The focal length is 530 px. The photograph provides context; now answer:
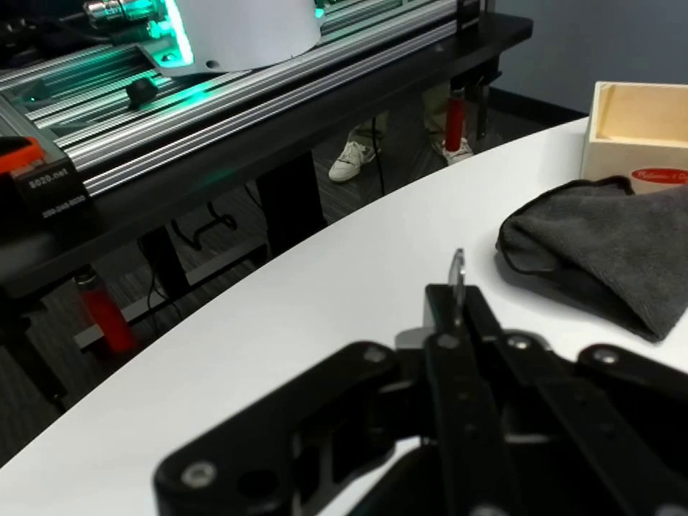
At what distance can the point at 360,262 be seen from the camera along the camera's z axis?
454mm

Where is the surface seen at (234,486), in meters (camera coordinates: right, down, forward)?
(-0.017, 0.037, 0.084)

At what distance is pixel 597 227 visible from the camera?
388 millimetres

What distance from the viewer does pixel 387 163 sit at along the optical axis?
2.05 meters

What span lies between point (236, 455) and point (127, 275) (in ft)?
5.64

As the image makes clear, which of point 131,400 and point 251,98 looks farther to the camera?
point 251,98

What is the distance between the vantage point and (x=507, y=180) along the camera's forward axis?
52.6 cm

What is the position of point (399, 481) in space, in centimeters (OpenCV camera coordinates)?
(0.9, 3.7, 8.6)

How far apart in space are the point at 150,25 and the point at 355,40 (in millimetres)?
194

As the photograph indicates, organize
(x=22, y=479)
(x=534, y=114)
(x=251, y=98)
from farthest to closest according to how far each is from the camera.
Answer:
(x=534, y=114), (x=251, y=98), (x=22, y=479)

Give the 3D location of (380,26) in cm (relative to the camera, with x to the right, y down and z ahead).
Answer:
(3.7, -23.4, 53.4)

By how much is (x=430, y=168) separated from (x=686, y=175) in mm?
1561

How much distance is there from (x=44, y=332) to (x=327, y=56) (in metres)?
1.38

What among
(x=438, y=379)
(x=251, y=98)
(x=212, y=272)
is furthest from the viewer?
(x=212, y=272)

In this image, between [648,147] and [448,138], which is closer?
[648,147]

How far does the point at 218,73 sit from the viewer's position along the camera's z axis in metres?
0.48

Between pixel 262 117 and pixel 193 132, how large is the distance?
2.57 inches

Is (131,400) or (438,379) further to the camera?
(131,400)

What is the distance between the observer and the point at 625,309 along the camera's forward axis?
36.1cm

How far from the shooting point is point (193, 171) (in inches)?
16.57

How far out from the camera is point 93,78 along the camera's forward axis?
1.706ft

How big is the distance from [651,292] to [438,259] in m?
0.16

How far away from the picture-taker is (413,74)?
524mm
